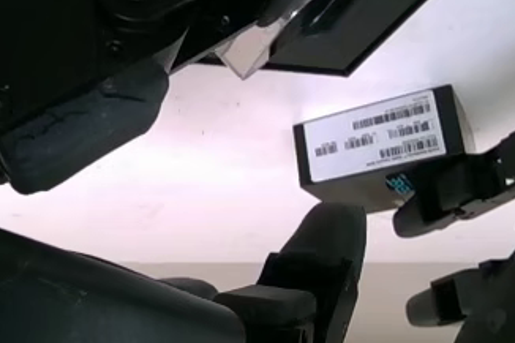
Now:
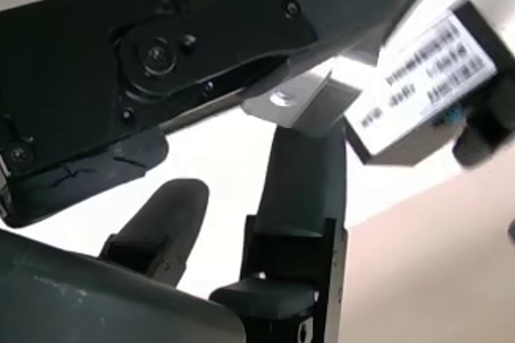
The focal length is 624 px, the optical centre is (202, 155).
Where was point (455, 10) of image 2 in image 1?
[436, 89]
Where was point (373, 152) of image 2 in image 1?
[314, 180]
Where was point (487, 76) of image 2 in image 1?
[435, 155]
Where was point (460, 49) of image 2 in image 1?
[424, 125]
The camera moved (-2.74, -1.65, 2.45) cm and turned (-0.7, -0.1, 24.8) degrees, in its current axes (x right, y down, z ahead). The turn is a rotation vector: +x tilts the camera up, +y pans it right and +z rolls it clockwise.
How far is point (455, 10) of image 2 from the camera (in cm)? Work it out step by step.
Same point in image 1: (436, 89)
Lens distortion: small
Corrected for the turn = (436, 89) rotated by (0.7, 0.1, -24.8) degrees = (387, -11)
Shift in x = 387 − 455 = -68 px
Pixels from centre = 387 − 202 = 185 px
Depth = (focal length × move right − pixels from centre × move ahead) / shift = (624 × (-2.74) − 185 × 2.45) / (-68) = (-1709.76 − 453.25) / (-68) = -2163.01 / (-68) = 31.8 cm
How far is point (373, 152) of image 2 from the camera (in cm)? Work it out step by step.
Same point in image 1: (314, 180)
Lens distortion: small
Corrected for the turn = (314, 180) rotated by (0.7, 0.1, -24.8) degrees = (314, 123)
Shift in x = 314 − 373 = -59 px
Pixels from centre = 314 − 202 = 112 px
Depth = (focal length × move right − pixels from centre × move ahead) / shift = (624 × (-2.74) − 112 × 2.45) / (-59) = (-1709.76 − 274.4) / (-59) = -1984.16 / (-59) = 33.6 cm
